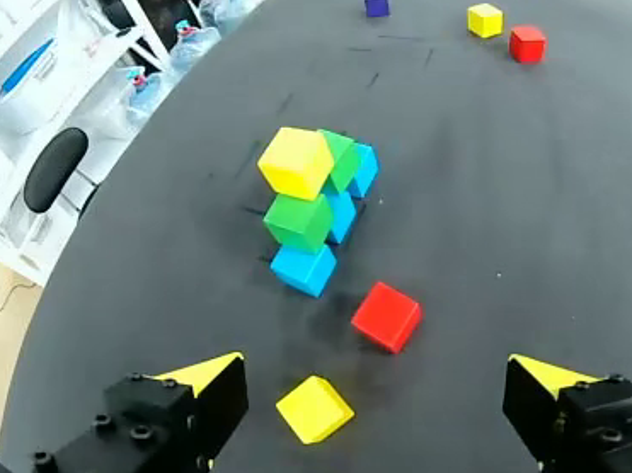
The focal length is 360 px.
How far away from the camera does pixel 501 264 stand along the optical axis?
22.1 cm

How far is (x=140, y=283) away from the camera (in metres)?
0.309

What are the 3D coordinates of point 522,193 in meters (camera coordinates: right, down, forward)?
(0.156, -0.033, 0.239)

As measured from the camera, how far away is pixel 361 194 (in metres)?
0.274

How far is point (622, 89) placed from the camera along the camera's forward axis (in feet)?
0.829

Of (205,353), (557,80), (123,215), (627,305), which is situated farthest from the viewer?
(123,215)

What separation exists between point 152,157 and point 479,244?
0.367 m

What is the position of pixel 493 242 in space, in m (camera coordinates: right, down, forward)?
(0.124, 0.005, 0.230)

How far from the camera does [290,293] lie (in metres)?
0.261

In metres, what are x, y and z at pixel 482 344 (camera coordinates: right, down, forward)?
(0.103, 0.070, 0.202)

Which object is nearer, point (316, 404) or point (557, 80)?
point (316, 404)

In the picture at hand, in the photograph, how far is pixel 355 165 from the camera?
24.9 cm

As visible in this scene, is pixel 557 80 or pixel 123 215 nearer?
pixel 557 80

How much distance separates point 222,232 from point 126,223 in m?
0.135

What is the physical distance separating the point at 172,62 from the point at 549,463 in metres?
1.730

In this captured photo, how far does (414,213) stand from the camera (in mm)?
260

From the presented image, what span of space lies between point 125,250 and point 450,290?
0.309 m

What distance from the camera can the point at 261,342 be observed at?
24.9 cm

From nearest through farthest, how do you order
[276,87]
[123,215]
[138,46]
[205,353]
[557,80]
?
[205,353], [557,80], [123,215], [276,87], [138,46]

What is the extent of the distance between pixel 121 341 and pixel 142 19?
5.064 ft

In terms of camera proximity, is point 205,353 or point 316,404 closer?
point 316,404

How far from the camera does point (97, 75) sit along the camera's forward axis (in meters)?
1.156

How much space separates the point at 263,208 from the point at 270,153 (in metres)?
0.102
